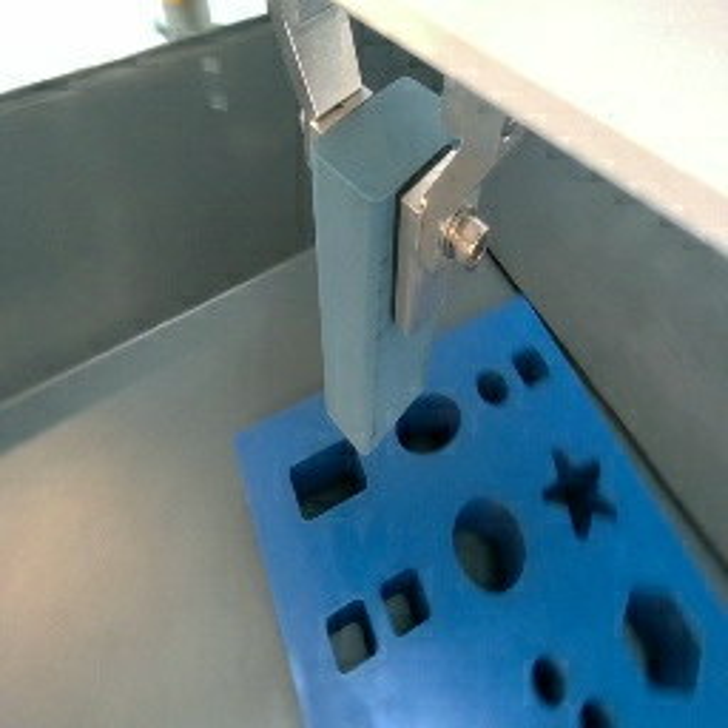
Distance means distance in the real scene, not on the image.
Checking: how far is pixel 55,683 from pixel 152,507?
approximately 90 millimeters
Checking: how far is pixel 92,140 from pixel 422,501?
approximately 281 millimeters
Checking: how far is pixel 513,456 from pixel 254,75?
approximately 274 millimeters
